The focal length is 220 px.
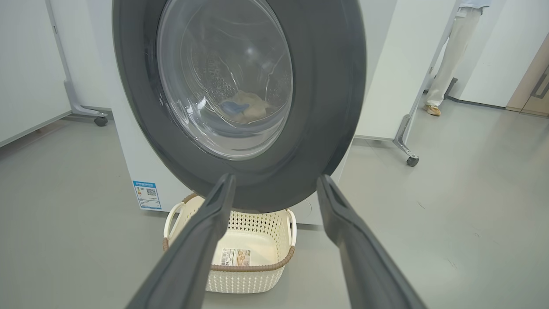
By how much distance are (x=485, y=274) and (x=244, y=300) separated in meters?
0.70

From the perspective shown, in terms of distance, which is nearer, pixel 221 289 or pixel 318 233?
pixel 221 289

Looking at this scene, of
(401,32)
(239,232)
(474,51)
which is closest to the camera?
(239,232)

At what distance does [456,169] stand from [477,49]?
292.3cm

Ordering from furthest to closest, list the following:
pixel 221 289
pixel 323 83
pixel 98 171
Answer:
pixel 98 171, pixel 221 289, pixel 323 83

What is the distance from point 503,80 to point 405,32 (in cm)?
342.0

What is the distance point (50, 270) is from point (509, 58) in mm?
4748

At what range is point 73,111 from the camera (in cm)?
109.4

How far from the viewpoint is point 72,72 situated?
40.37 inches

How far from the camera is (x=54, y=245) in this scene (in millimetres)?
537

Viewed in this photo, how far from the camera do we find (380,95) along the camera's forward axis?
3.647 feet

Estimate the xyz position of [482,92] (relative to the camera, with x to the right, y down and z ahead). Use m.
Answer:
(3.103, -0.932, 3.023)

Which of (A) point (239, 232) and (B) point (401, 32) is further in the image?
(B) point (401, 32)

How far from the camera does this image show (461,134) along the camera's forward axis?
1.69m

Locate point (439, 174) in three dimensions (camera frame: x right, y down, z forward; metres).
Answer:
(0.860, 0.104, 1.089)

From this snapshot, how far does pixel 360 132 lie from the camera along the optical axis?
1.22 metres

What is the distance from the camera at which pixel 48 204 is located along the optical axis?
0.65 metres

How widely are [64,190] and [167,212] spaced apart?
15.15 inches

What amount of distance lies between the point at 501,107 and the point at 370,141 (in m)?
3.44

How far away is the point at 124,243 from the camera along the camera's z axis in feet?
1.87

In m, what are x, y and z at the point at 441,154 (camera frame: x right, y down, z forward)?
(1.037, 0.002, 1.299)

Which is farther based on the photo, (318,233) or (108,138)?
(108,138)

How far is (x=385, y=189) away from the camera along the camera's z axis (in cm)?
92.4
